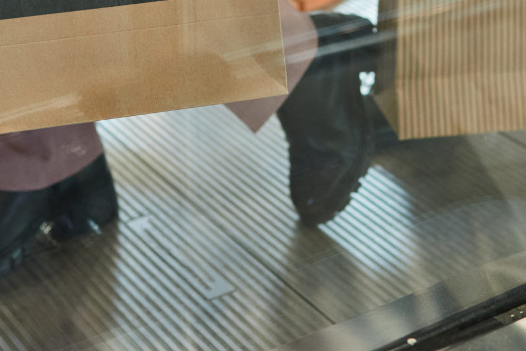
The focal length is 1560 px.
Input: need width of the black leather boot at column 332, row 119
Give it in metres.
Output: 0.12
